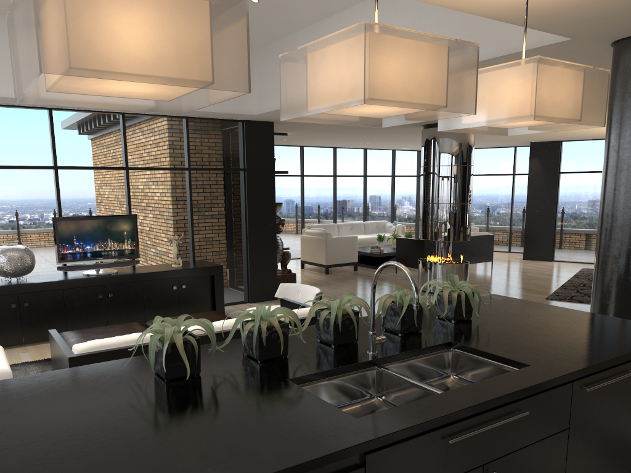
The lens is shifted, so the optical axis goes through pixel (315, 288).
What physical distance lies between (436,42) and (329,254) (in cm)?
918

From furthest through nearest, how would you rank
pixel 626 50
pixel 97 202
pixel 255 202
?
1. pixel 255 202
2. pixel 97 202
3. pixel 626 50

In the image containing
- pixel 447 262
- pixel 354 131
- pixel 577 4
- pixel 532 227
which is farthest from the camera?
pixel 532 227

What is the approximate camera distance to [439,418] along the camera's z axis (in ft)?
5.58

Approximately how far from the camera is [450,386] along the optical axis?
2.47 meters

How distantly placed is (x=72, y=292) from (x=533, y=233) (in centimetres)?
1033

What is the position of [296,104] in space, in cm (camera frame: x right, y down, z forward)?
(-8, -71, 211)

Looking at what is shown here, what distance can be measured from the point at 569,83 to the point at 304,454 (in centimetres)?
196

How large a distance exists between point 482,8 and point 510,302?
1687 millimetres

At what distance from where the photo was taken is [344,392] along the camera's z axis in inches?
86.7

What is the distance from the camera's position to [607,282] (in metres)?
3.91

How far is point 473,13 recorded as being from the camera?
3081mm

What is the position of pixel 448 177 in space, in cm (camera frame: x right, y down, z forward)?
(210, -175, 856)

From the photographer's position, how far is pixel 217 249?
8.09 metres

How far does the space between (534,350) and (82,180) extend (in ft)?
20.4

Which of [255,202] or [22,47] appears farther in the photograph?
[255,202]

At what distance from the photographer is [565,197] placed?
40.7 feet

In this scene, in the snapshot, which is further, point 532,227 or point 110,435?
point 532,227

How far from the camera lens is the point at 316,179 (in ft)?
44.5

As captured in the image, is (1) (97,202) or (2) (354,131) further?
(2) (354,131)

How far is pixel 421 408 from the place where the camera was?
5.78ft

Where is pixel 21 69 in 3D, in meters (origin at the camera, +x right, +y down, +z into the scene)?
(-0.81, -0.61, 1.50)

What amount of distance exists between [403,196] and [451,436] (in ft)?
45.8
